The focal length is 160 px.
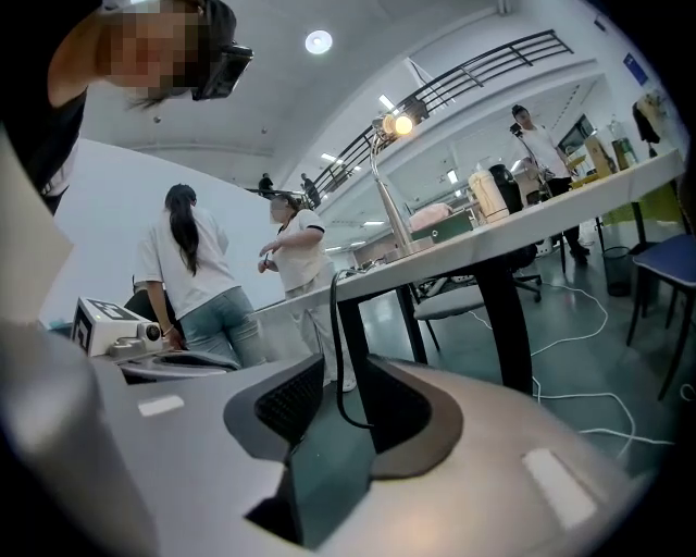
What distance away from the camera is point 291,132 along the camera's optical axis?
397.4 centimetres

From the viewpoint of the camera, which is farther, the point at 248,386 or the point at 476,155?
the point at 476,155

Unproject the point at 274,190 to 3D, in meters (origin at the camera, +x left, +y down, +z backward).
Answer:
(1.885, -2.285, -4.039)

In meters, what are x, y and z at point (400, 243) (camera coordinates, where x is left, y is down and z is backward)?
(-0.157, -0.086, -0.433)

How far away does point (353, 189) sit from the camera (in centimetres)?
348.3

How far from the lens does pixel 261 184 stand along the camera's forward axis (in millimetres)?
4020

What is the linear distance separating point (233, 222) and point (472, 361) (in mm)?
2579

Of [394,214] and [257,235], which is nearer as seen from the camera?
[394,214]

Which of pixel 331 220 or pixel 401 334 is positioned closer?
pixel 401 334

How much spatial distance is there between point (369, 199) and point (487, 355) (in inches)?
159.18

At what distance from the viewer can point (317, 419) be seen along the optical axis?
0.82 metres

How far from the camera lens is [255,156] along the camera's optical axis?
4.47 m

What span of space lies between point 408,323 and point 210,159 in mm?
6619

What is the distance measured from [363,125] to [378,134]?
580.7 cm

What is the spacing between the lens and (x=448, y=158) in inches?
115.50

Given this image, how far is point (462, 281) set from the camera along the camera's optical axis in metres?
2.11

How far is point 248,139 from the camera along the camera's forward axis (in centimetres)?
377.7

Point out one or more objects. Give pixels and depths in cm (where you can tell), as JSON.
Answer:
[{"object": "dark cable", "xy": [336, 339]}, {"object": "lamp", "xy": [393, 211], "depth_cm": 43.3}]
